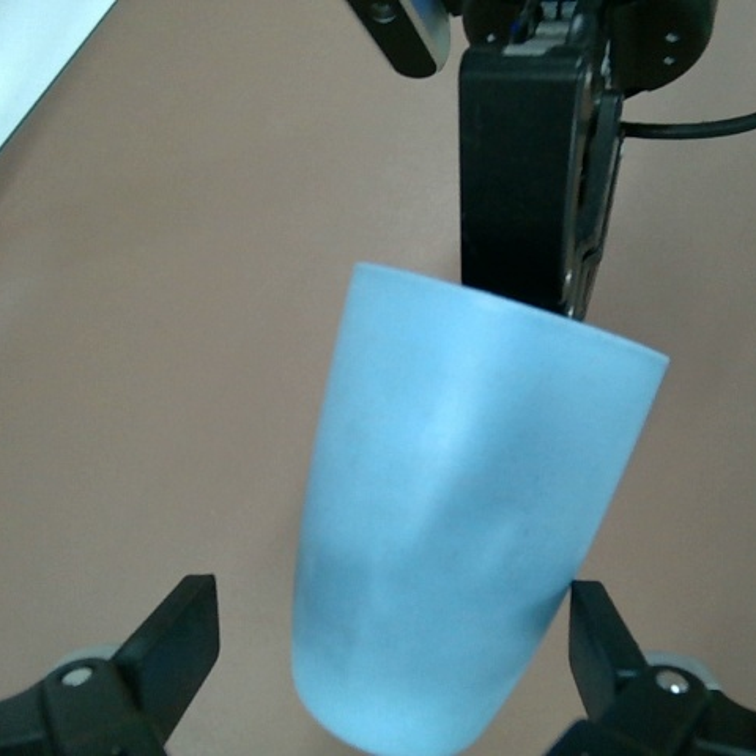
Across and up/down, how far is the cup at pixel (466, 504) from where the TCP is pointing (mm)? Positive means right and up. -> +18, +41
